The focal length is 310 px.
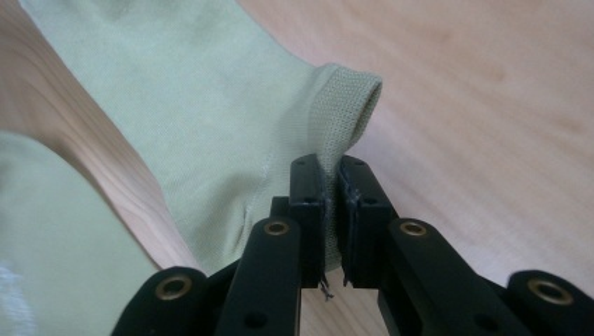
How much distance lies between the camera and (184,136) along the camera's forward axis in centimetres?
15.5

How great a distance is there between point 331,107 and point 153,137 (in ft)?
0.363

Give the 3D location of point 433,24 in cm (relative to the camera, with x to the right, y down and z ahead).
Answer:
(8.7, -9.1, 19.1)

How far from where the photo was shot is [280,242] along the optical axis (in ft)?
0.209

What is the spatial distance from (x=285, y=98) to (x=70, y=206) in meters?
0.127

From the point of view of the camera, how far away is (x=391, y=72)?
0.593 ft

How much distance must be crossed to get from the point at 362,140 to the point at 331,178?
0.269 ft

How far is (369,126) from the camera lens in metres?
0.170

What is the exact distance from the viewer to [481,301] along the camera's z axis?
0.166ft

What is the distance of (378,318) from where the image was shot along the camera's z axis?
13.9 centimetres

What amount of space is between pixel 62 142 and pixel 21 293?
0.080 m

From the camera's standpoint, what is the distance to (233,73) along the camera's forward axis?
0.527ft

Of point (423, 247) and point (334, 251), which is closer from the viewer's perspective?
point (423, 247)

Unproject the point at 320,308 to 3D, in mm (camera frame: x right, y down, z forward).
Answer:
(11, 65, 141)

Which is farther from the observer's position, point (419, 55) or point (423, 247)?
point (419, 55)

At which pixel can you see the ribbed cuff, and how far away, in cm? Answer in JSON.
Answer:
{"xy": [343, 111], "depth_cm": 8.7}

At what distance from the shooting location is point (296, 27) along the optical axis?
0.638 ft

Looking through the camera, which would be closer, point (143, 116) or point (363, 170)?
point (363, 170)
